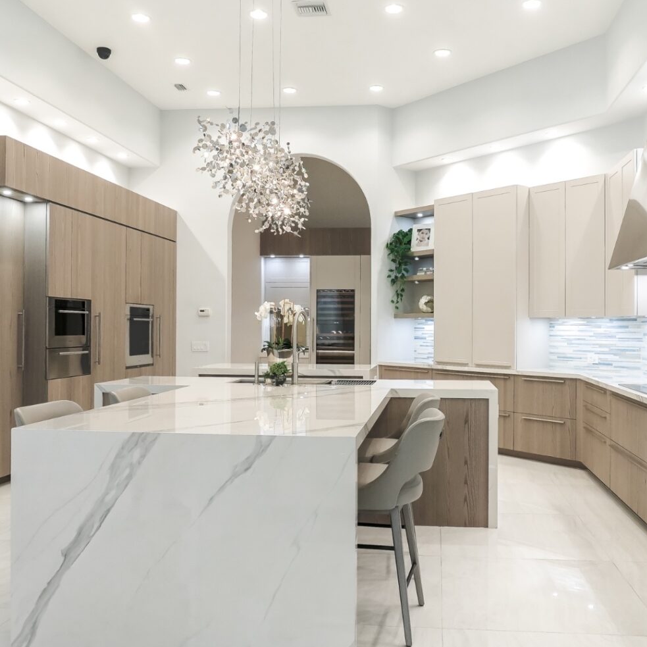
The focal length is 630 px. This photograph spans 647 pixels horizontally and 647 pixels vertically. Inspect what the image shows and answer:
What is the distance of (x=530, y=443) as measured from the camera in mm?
5543

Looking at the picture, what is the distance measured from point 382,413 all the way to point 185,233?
408 centimetres

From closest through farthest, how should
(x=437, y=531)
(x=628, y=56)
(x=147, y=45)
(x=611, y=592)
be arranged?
(x=611, y=592), (x=437, y=531), (x=628, y=56), (x=147, y=45)

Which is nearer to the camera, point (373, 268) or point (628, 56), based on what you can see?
point (628, 56)

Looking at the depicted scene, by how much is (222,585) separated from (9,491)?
3.13m

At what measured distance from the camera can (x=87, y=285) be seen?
17.3ft

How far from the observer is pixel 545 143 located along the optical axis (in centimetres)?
601

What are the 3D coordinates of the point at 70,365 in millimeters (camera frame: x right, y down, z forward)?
(-2002, 333, 5001)

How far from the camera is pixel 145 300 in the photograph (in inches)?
248

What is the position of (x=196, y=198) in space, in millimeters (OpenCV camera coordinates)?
(-1411, -1389, 7030)

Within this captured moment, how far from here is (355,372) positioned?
15.5 feet

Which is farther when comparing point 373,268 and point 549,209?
point 373,268

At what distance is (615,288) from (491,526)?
95.6 inches

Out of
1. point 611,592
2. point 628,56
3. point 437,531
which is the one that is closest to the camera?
point 611,592

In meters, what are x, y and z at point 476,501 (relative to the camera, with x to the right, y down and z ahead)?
(0.89, 1.04, 3.67)

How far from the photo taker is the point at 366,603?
104 inches

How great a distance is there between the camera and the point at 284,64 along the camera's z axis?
581 cm

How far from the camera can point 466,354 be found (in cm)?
613

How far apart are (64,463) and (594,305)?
14.7 ft

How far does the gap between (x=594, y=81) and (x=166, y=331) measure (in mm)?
4709

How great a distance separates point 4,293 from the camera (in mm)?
4554

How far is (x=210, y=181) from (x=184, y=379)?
3.35 m
